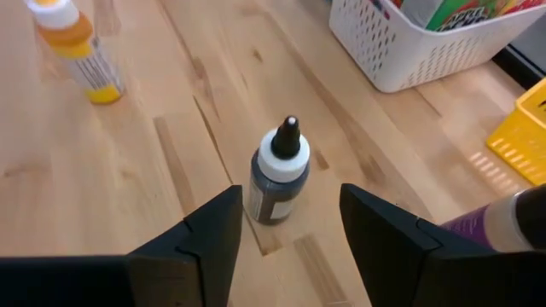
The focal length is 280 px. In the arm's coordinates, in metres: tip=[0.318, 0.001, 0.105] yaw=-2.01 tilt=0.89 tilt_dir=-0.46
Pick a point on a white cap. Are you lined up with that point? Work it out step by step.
White cap: at (280, 174)
Where the gripper would land if it went straight down: (280, 256)
Offset right in the image ≈ -0.005 m
Offset up in the image ≈ 0.025 m
Image right, in the arm's axes = (cos(yaw), sin(yaw)) = (cos(-2.01), sin(-2.01)) = (-0.425, -0.905)
Image up, in the arm's axes = (-sin(yaw), cos(yaw)) = (0.905, -0.425)
Move = offset right × image right + offset up × image up = -0.005 × (-0.425, -0.905) + 0.025 × (0.905, -0.425) = (0.025, -0.006) m
New position = tip + move = (0.318, 0.001) + (0.025, -0.006) = (0.343, -0.005) m
Length of the move = √(0.025² + (-0.006)²) = 0.026 m
Lined up (within 0.02 m)? 0.026 ≥ 0.02, so no
